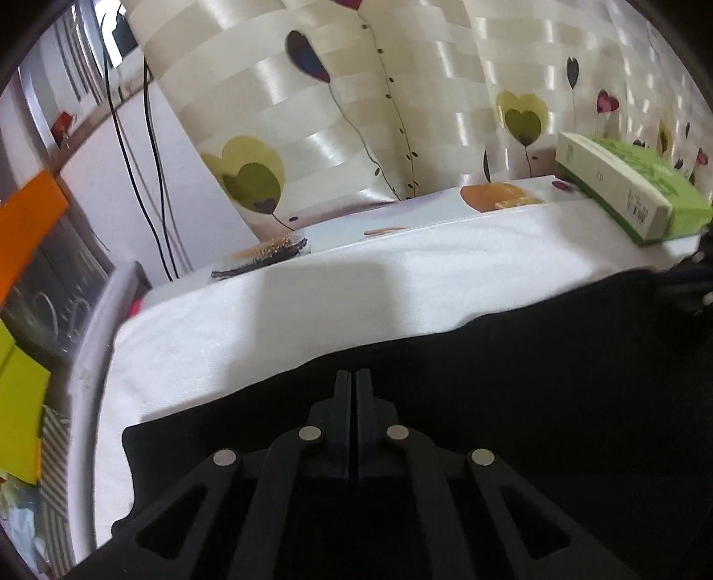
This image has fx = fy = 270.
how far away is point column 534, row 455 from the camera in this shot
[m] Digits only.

0.083

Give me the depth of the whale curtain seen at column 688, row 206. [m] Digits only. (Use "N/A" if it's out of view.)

N/A

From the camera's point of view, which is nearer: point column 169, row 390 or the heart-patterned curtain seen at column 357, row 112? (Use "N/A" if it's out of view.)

point column 169, row 390

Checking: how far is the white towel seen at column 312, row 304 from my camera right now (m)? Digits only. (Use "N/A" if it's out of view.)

0.161

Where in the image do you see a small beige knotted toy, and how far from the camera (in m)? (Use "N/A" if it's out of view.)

N/A

